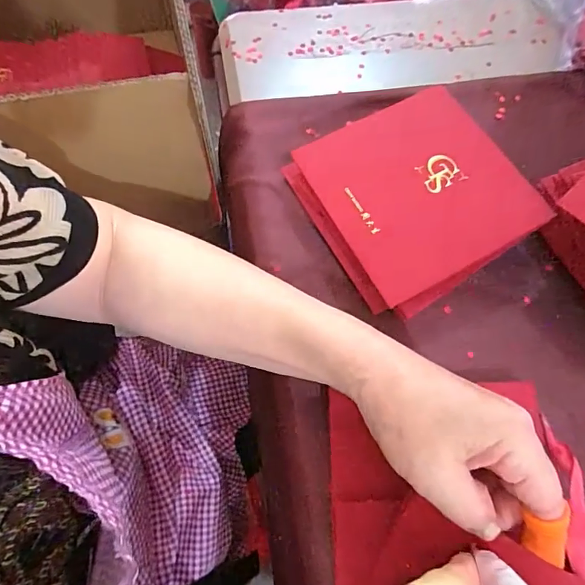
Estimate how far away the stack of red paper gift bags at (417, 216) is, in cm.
32.6
